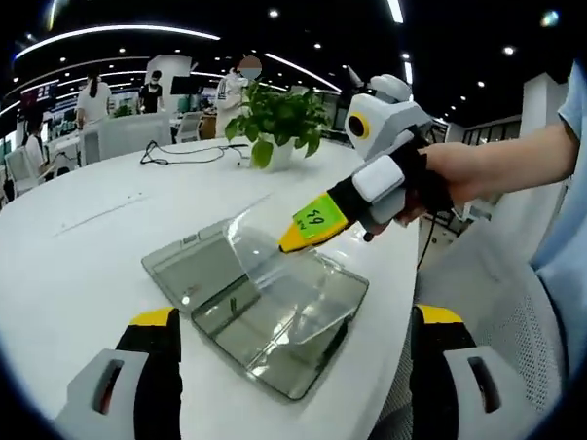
Tell me the distance from the viewpoint to pixel 231,344. Use cm. Number only. 17.2
Is pixel 200,126 in front of pixel 238,184, as seen from the camera? Reply YES or NO. NO
Need to know how much deeper pixel 191,98 is than pixel 401,355. Use cm. Number only. 262.9
what depth is pixel 178,333 at
Use cm. Number only. 7.8
Looking at this photo, what's the depth of pixel 447,192 (cm)? Number only. 15.1
Judging from the image, how far is pixel 231,344 from pixel 178,333 (cm)? Number only. 11.6
What is the direct line distance between pixel 200,126 and pixel 191,98 (cm)? Number only. 92.3
Distance, pixel 401,355 to pixel 447,192 (cm)? Number only. 18.8
